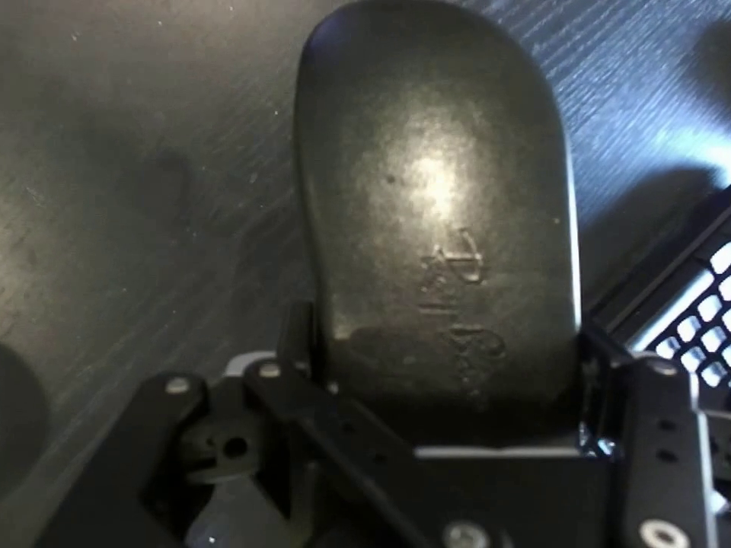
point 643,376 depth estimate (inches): 4.8
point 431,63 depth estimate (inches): 5.7
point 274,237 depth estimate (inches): 11.7
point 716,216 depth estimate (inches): 14.4
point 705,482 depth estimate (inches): 3.3
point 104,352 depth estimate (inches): 11.0
